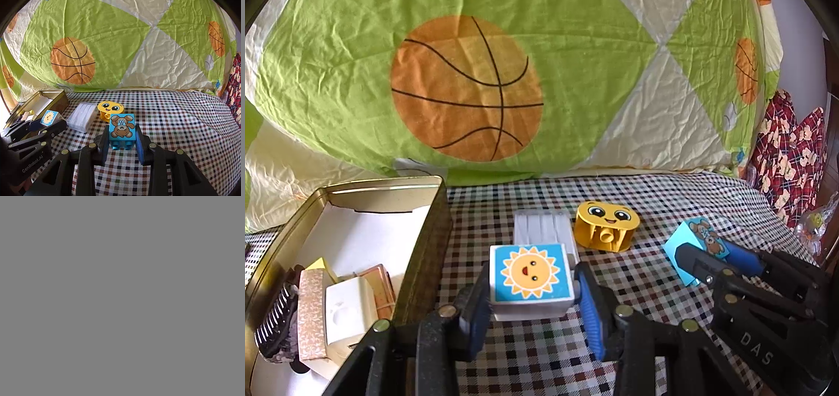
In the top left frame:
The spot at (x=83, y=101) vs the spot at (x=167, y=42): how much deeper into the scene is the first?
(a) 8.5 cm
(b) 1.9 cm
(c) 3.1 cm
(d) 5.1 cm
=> a
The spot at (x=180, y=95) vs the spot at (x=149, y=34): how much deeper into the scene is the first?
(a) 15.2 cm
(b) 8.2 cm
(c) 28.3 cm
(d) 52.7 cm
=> b
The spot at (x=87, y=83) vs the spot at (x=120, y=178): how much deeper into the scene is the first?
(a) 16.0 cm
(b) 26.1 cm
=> a
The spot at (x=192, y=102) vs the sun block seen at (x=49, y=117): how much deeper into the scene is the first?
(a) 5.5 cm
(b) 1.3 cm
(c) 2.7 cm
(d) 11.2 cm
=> d
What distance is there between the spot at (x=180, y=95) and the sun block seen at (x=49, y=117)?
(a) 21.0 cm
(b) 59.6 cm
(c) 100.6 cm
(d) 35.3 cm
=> d
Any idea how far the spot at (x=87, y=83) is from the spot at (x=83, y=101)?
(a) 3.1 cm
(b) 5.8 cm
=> b
